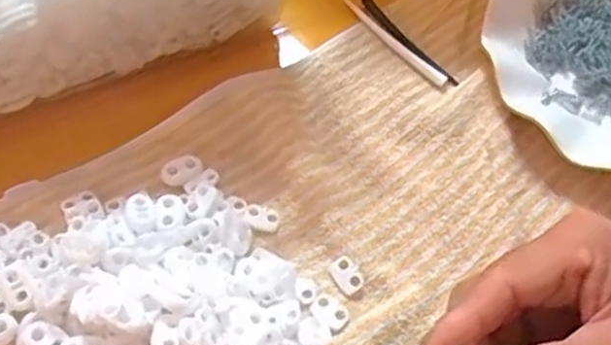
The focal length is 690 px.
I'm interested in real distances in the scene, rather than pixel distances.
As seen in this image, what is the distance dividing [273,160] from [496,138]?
128 mm

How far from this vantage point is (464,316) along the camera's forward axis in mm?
269

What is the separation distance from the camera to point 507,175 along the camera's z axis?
1.252 ft

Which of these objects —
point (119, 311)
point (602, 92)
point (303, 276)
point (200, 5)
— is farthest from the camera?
point (602, 92)

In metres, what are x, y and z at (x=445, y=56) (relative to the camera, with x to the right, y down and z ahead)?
(0.087, -0.072, 0.431)

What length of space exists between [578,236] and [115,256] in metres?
0.204

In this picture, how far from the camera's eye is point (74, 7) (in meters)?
0.331

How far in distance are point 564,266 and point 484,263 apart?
8.3cm

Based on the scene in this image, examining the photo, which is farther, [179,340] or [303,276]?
[303,276]

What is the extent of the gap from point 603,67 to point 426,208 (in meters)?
0.152

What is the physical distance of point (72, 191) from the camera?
35.9 centimetres

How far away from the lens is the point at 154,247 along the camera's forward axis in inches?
12.56

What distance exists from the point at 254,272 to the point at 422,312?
84 mm

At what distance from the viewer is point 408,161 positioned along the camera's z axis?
1.265 ft

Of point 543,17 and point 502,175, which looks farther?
point 543,17

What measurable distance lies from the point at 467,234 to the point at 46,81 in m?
0.240

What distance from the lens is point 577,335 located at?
26.5cm

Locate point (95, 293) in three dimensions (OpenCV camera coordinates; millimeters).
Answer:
(-93, 53, 305)

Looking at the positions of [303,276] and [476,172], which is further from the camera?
[476,172]

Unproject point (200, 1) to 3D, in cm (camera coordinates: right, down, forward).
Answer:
(-5.7, -9.3, 37.4)

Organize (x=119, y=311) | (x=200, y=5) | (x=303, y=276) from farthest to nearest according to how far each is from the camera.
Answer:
1. (x=200, y=5)
2. (x=303, y=276)
3. (x=119, y=311)

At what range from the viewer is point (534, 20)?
433 mm

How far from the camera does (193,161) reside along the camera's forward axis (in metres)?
0.368
